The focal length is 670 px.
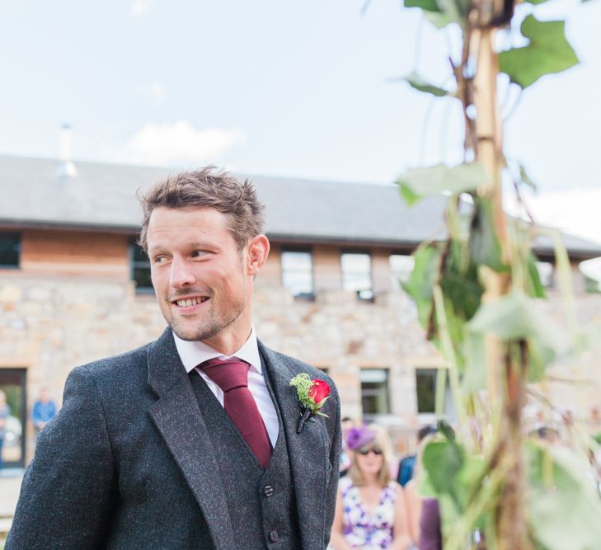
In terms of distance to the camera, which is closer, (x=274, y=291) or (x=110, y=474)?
(x=110, y=474)

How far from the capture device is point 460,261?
23.5 inches

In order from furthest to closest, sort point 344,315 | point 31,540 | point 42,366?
1. point 344,315
2. point 42,366
3. point 31,540

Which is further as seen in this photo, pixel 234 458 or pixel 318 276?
pixel 318 276

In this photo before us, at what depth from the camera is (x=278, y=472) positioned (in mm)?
1818

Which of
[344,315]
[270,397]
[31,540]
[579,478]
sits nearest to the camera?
[579,478]

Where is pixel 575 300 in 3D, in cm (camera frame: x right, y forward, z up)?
(681, 1647, -63)

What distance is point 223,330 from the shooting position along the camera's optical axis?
1.98 meters

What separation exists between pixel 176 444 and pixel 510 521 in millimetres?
1301

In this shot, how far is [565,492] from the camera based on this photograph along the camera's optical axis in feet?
1.59

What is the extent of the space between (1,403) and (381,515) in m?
10.00

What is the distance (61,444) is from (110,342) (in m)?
12.8

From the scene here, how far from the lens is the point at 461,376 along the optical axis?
0.60 metres

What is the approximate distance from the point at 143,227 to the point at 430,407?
1451cm

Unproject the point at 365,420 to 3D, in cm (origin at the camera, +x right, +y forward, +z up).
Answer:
(152, 1554, -339)

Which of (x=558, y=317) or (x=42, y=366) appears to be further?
(x=558, y=317)

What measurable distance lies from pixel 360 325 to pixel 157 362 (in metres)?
14.2

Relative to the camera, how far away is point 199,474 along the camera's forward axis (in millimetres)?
1664

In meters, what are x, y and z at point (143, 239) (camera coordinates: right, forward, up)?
(-0.51, 2.14, 0.11)

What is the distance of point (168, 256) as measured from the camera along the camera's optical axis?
5.93 ft

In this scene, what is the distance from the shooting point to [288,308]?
1538 centimetres

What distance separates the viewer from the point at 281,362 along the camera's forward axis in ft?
7.50

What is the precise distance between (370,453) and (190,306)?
367cm
